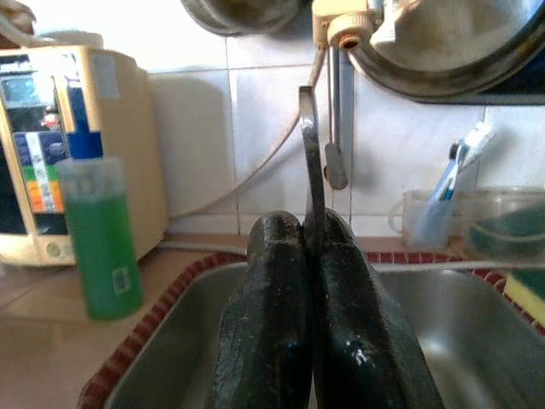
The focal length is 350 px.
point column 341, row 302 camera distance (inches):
2.4
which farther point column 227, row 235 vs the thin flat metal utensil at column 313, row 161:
point column 227, row 235
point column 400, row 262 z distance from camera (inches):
18.9
